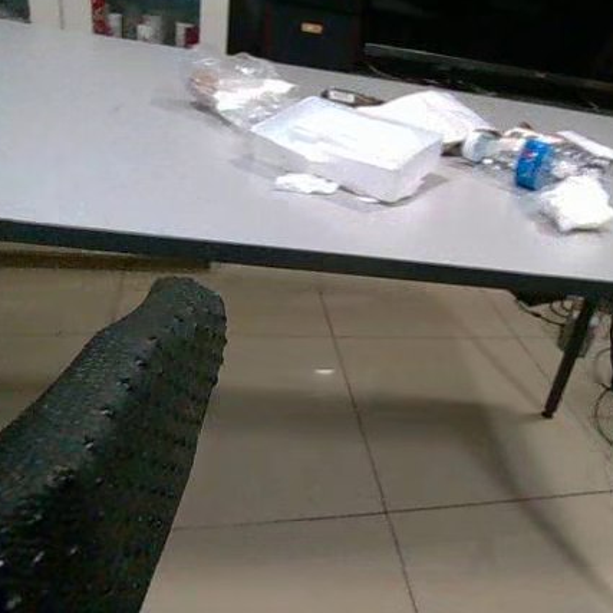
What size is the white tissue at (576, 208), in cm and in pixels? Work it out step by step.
True size: about 4.7 cm
Edge pixels: (563, 181), (586, 228)
Size in the image = sqrt((586 - 563)^2 + (228 - 181)^2) = 52 px
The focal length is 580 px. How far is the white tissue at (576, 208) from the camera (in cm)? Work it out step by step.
Distance = focal length * true size / size in the image = 580 * 4.7 / 52 = 52.4 cm
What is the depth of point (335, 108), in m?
0.553
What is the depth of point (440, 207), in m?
0.495
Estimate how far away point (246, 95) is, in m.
0.612
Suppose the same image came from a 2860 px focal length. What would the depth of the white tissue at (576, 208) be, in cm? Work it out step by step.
Distance = focal length * true size / size in the image = 2860 * 4.7 / 52 = 258.5 cm
